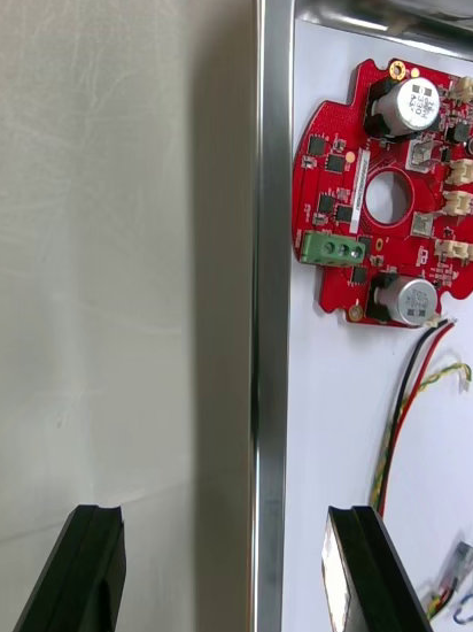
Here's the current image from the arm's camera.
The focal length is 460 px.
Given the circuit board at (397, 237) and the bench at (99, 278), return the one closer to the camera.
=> the bench
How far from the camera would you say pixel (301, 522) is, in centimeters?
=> 18.2 cm
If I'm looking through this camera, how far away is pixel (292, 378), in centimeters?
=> 16.6 cm
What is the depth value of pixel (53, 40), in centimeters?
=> 11.1 cm
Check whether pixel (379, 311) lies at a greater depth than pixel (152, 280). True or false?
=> true
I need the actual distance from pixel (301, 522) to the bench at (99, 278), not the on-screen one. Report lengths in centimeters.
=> 12.5 cm
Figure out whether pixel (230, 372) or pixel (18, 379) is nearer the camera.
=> pixel (18, 379)
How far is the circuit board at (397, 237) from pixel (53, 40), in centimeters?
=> 11.9 cm
